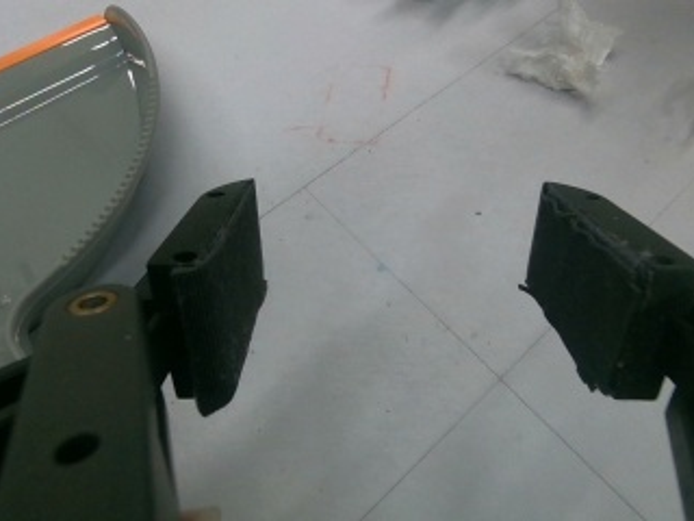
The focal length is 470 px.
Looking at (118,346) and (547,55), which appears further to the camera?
(547,55)

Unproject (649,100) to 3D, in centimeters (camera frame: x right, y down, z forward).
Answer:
(11.8, -6.2, 17.7)

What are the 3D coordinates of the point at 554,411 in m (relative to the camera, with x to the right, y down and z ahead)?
(0.058, 0.042, 0.128)

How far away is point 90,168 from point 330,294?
10.5cm

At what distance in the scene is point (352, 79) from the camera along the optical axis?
0.193m

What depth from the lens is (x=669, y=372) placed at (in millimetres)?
76

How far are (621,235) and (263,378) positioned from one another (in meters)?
0.100

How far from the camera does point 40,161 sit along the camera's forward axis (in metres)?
0.181

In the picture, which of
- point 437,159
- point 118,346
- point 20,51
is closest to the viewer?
point 118,346

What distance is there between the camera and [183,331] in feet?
0.262

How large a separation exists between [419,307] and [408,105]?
0.281 ft

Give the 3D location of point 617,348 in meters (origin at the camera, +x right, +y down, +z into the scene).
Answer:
(0.046, 0.015, 0.078)

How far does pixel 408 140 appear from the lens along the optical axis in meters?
0.177

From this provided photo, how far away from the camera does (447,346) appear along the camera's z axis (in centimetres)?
13.9

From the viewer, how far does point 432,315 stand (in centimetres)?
14.4

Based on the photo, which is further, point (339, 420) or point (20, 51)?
point (20, 51)

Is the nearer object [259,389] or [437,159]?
[259,389]

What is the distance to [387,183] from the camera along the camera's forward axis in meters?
0.168

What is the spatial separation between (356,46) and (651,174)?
0.128 m

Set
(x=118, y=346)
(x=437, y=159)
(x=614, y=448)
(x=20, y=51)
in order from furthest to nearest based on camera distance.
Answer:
(x=20, y=51), (x=437, y=159), (x=614, y=448), (x=118, y=346)

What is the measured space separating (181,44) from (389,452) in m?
0.189

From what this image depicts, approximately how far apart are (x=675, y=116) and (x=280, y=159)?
151 mm

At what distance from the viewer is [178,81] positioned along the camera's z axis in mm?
199
